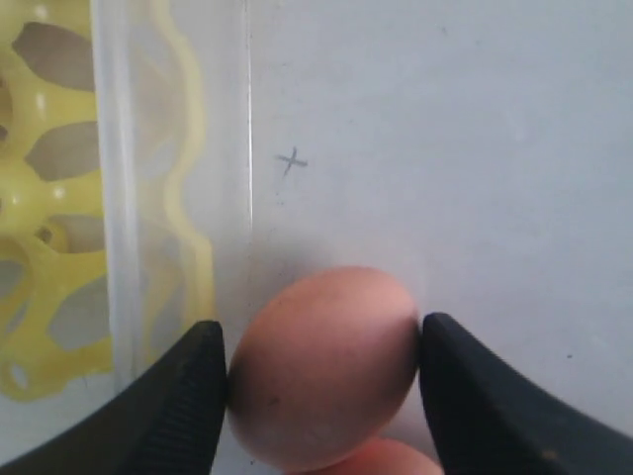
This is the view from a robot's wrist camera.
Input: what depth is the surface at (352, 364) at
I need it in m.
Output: It's about 0.105 m away.
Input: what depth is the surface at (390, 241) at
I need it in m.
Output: The surface at (390, 241) sits about 0.144 m away.
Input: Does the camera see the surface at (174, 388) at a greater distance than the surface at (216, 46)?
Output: no
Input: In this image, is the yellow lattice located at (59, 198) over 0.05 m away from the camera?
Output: yes
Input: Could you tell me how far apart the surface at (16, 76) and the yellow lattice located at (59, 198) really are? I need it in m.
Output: Somewhere around 0.032 m.
